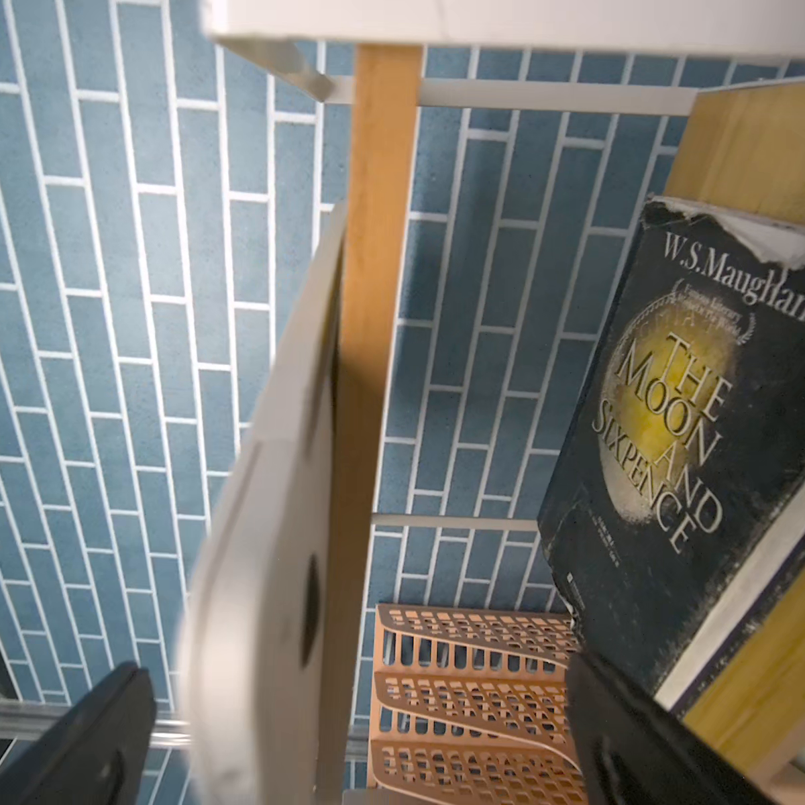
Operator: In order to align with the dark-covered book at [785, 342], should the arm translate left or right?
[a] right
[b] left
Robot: a
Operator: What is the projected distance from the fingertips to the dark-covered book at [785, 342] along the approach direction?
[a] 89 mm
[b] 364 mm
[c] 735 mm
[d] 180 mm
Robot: a
